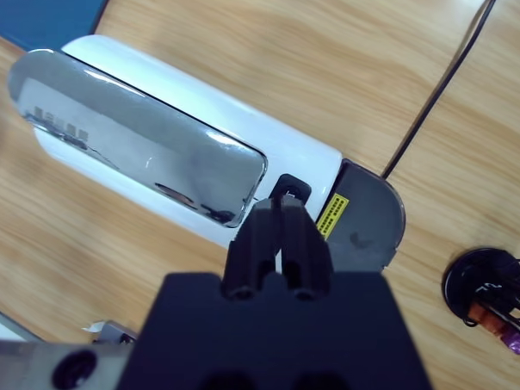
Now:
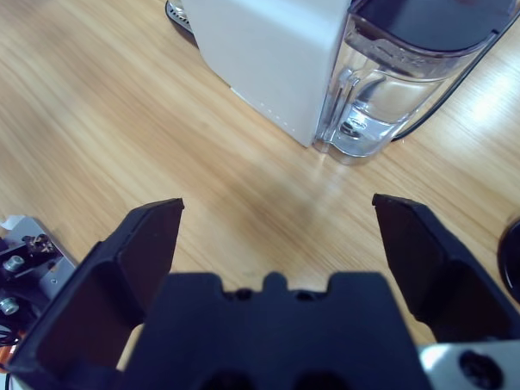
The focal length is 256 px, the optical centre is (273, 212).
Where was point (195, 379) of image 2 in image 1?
on the gripper
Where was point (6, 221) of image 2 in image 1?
[91, 326]
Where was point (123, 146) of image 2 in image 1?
[147, 258]
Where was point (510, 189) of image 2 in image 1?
[453, 231]
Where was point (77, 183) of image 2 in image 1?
[128, 292]
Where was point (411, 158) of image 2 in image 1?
hidden
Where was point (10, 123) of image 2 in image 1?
[54, 257]
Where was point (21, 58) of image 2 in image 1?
[28, 197]
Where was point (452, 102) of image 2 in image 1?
[401, 163]
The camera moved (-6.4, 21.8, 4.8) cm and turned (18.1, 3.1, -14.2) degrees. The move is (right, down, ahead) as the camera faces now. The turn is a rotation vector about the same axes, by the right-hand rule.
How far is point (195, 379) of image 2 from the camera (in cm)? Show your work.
Match in image 1: it moves with the camera, so can't triangulate
Depth ~ 4.0 cm
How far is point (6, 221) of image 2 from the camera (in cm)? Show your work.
Match in image 1: (91, 326)
Lens distortion: too large to triangulate
Depth ~ 28.3 cm
